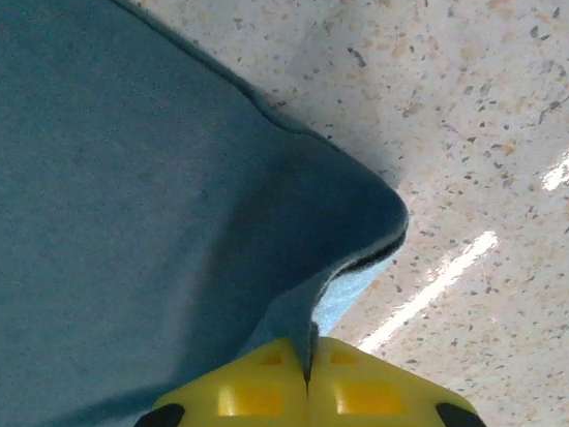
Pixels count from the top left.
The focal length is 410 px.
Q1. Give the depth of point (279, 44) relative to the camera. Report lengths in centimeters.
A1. 13.3 cm

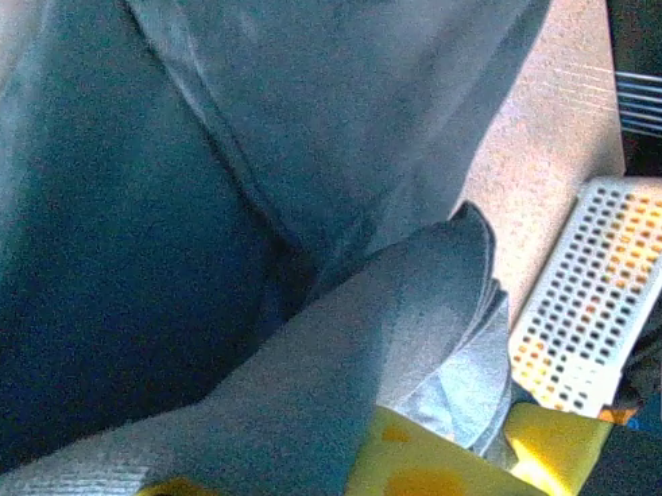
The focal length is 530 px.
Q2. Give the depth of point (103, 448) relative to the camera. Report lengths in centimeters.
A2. 7.5 cm

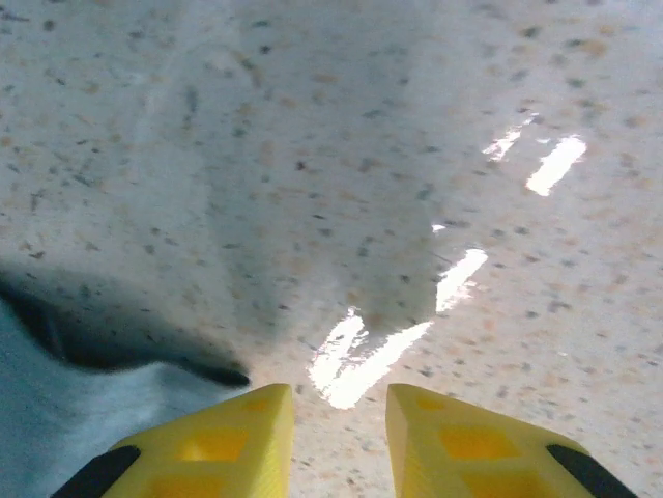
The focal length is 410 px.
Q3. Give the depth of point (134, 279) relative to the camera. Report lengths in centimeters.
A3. 9.4 cm

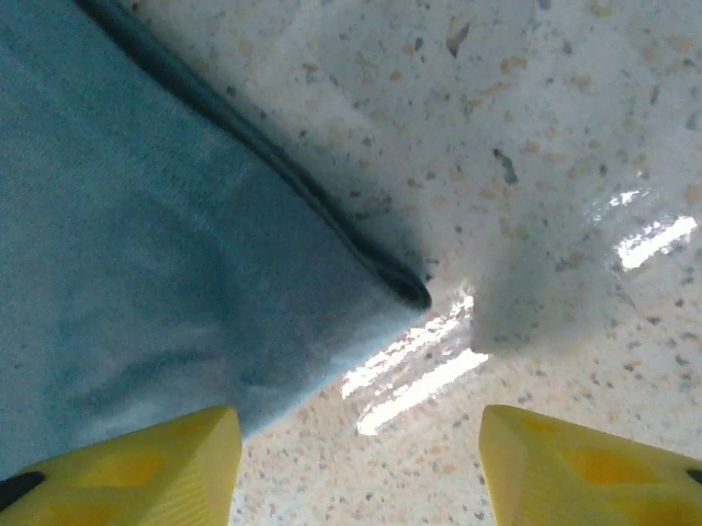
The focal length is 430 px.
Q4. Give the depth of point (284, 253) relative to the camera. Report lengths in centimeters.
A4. 9.5 cm

